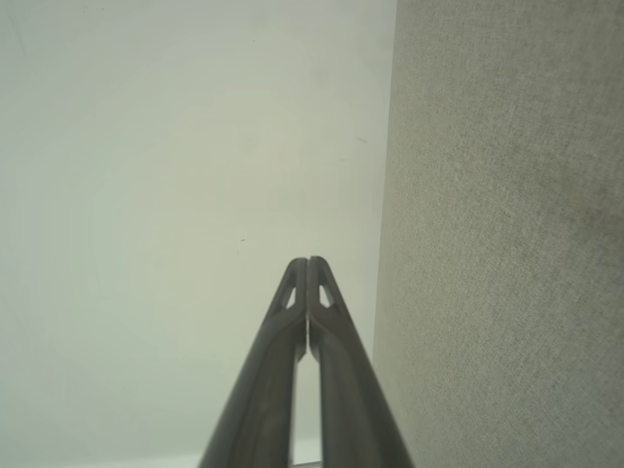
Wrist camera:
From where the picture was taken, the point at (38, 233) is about 44.8 cm away.
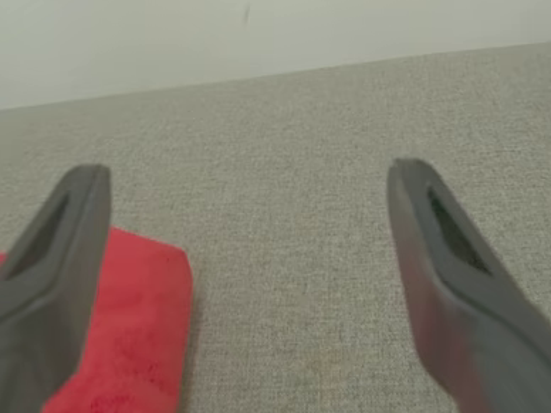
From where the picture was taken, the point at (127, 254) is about 24.9 cm away.
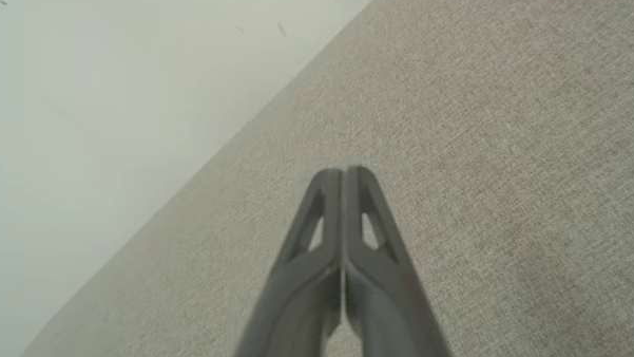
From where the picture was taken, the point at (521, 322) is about 17.1 cm away.
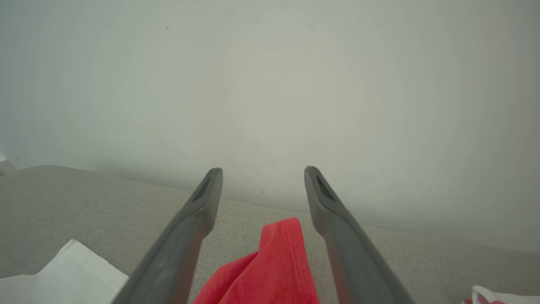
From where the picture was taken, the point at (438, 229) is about 41.5 cm away.
